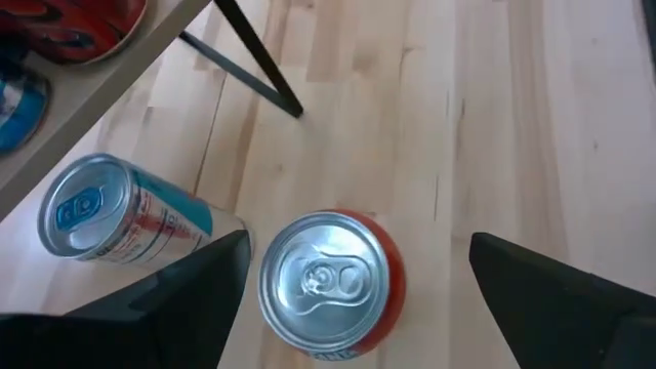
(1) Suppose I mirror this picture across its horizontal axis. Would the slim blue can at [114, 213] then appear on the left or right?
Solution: left
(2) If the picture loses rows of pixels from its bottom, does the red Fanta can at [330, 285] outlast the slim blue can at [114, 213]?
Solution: no
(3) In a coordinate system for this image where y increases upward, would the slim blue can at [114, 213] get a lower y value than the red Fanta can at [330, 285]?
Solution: no
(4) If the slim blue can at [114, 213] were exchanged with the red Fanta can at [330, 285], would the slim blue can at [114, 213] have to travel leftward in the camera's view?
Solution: no
